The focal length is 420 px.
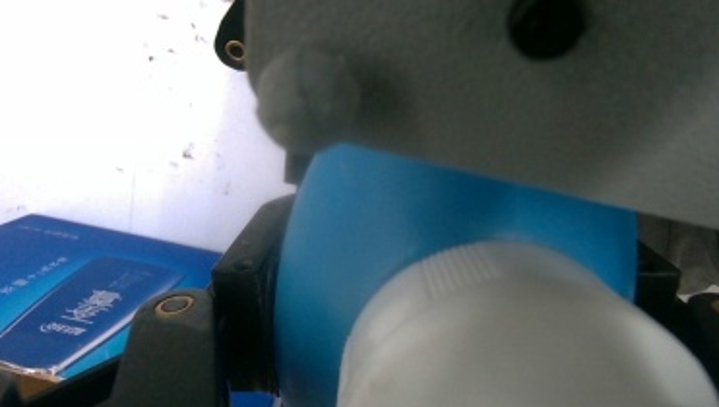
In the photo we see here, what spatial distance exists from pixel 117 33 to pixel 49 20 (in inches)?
1.96

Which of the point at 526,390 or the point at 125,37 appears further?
the point at 125,37

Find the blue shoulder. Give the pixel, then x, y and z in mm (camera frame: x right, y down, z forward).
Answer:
(425, 216), at (11, 2, 72)

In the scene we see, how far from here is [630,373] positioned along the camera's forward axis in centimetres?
4.6

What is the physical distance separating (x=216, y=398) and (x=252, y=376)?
0.103 feet

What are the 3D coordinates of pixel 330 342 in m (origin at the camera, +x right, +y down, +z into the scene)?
(-0.005, 0.026, 0.080)

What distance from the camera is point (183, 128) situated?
1.112ft

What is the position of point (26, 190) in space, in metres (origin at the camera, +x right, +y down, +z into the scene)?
(-0.277, -0.011, 0.362)

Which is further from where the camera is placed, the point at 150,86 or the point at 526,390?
the point at 150,86

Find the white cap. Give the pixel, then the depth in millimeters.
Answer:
(522, 342), 50 millimeters

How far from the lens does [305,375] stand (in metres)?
0.086

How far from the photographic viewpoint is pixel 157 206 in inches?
14.16

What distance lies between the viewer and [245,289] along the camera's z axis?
0.290 feet

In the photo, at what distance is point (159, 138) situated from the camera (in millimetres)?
342

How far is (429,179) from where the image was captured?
0.073 m

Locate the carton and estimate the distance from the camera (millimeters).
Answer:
(66, 291), 276 millimeters

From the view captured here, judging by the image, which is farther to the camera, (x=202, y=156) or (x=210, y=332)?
(x=202, y=156)

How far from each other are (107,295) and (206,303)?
0.239 m

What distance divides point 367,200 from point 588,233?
0.041 m

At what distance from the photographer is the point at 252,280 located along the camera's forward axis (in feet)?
0.288
